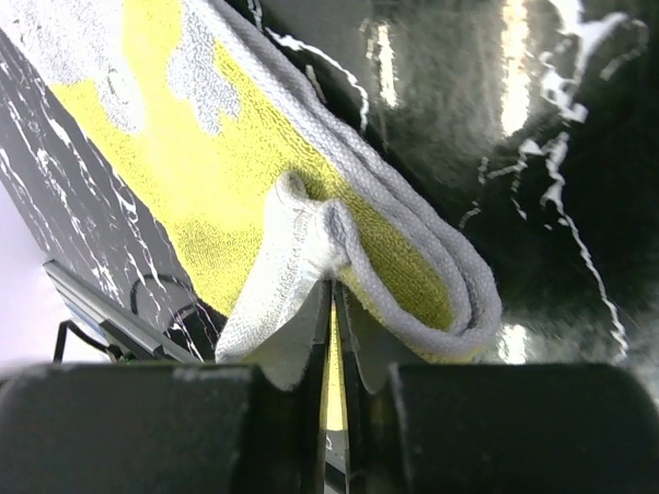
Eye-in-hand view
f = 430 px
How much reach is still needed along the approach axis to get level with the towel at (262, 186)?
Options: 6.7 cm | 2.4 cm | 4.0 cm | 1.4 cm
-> 2.4 cm
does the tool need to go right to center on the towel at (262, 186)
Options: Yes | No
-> No
